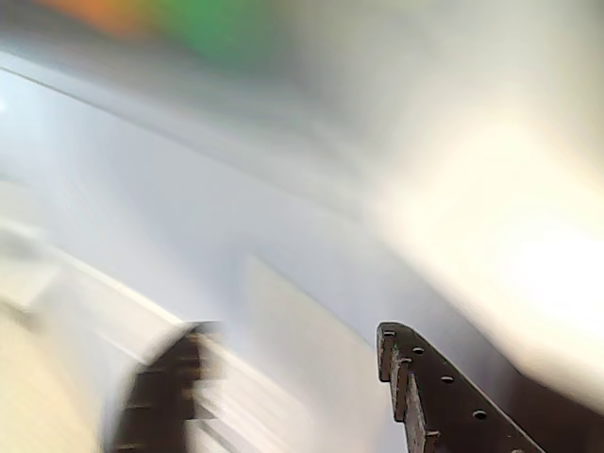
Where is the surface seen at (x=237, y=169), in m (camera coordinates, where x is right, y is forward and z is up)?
(-0.035, 0.253, 0.022)

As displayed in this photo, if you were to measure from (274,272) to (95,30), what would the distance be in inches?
5.89

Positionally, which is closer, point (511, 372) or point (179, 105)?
point (511, 372)

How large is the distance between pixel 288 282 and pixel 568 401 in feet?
0.364

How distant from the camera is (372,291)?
0.219 metres

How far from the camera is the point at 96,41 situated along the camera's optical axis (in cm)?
28.9

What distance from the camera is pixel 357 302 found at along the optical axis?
22.3 cm

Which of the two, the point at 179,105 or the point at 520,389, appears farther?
the point at 179,105

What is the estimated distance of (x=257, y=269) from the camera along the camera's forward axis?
0.817ft

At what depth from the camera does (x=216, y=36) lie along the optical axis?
24.9 cm

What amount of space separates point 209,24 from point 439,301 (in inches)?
5.70

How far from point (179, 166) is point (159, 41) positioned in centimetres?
5.6

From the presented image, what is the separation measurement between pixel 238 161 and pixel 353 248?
6.4cm

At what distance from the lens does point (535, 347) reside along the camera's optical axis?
7.25 inches

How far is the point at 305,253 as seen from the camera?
23.5cm

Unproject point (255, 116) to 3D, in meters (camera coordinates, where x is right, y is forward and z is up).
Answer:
(-0.027, 0.246, 0.042)

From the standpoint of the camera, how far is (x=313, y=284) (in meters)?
0.233

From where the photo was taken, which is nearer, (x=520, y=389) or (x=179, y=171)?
(x=520, y=389)

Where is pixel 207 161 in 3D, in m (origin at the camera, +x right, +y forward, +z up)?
(-0.049, 0.262, 0.026)

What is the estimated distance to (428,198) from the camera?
206 mm
